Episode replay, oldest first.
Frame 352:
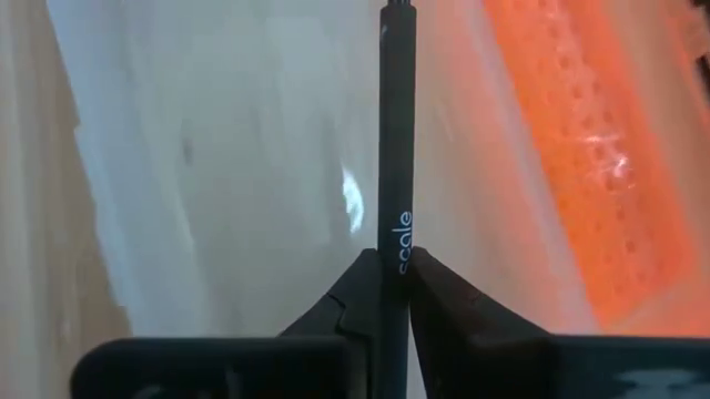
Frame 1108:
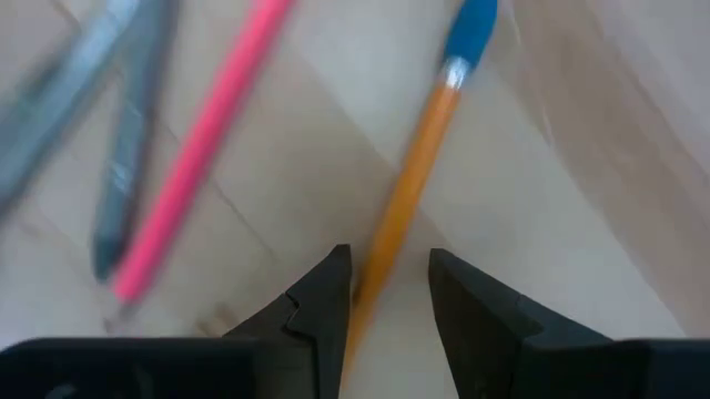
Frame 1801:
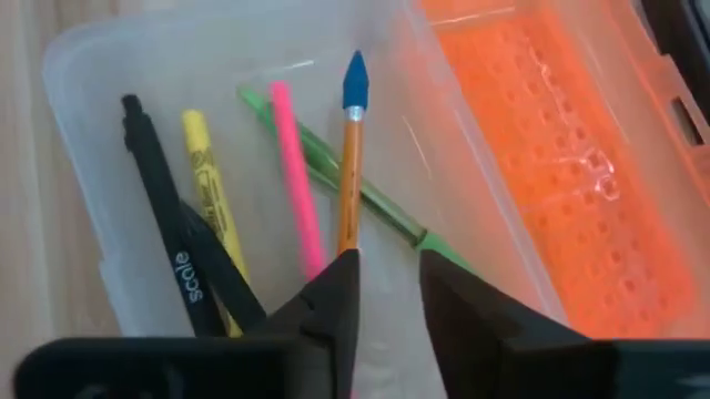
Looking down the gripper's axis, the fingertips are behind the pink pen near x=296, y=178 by 2 inches.
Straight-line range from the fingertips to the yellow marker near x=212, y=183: 3 inches.
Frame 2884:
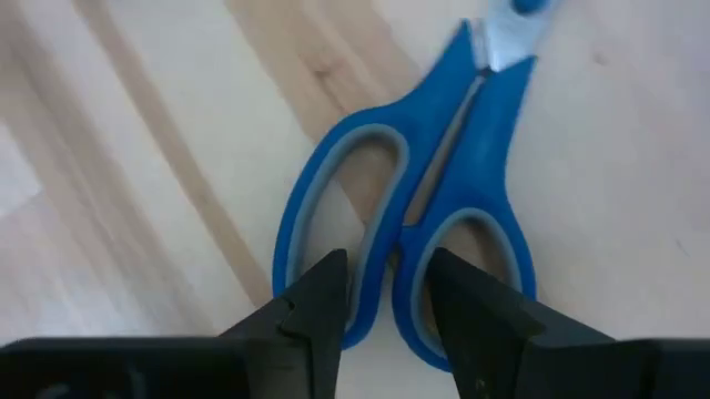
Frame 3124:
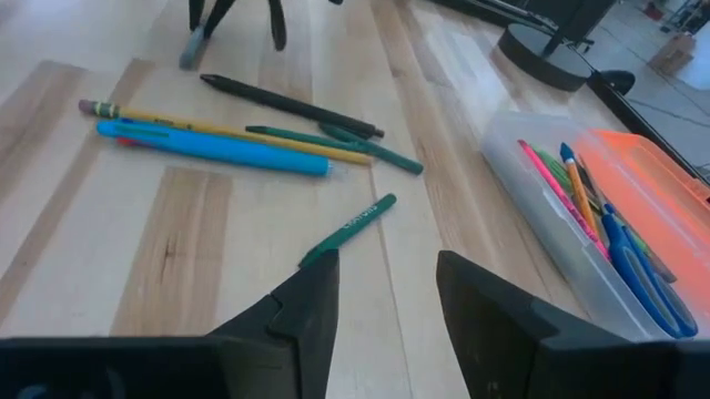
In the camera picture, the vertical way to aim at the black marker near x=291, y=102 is up.
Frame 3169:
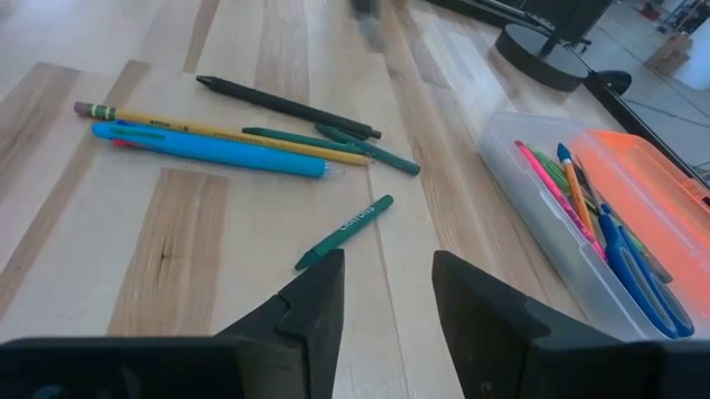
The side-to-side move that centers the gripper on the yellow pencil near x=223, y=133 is 4 inches left.
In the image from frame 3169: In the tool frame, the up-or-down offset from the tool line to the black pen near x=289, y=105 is 1 inch up.
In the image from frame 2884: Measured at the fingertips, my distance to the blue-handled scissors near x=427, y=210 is 1 inch.
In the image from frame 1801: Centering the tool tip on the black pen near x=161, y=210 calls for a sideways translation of 3 inches left.
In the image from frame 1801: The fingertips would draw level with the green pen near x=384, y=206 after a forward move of 2 inches.
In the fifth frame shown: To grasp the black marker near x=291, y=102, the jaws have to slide left.
